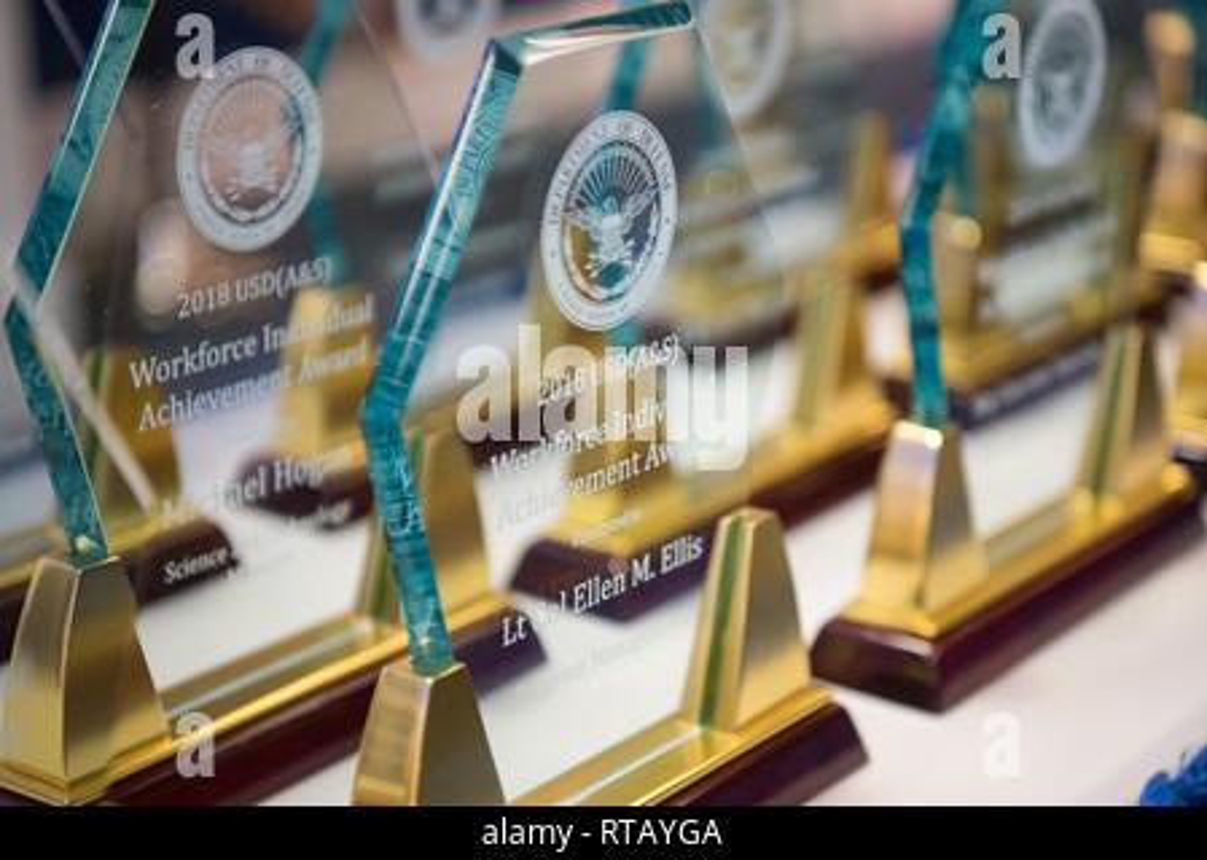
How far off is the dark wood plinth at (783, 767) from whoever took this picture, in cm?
91.2
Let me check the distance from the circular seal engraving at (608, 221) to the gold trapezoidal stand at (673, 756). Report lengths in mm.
139
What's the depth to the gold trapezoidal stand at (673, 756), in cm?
89.3
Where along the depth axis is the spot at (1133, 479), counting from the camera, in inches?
42.2
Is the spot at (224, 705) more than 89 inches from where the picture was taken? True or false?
False.
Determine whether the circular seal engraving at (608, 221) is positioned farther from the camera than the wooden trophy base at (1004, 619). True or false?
False.
